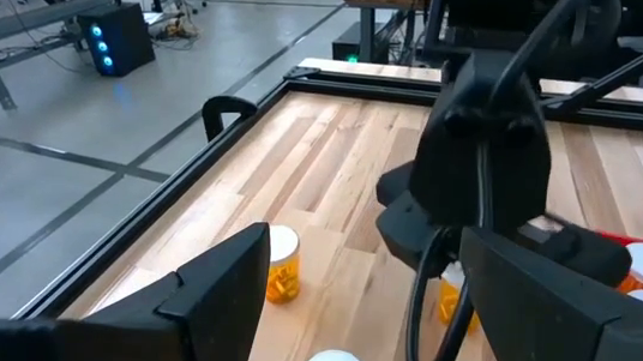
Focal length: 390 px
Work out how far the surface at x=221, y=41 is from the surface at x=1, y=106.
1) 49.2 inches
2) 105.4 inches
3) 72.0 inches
3) 72.0 inches
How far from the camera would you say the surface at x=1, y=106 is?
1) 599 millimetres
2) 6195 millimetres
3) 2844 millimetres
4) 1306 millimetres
3) 2844 millimetres
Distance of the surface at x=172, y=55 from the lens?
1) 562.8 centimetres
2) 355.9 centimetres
2) 355.9 centimetres
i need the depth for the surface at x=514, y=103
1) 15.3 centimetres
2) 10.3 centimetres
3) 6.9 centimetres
1) 15.3 centimetres
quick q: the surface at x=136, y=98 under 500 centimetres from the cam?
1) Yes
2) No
1) Yes
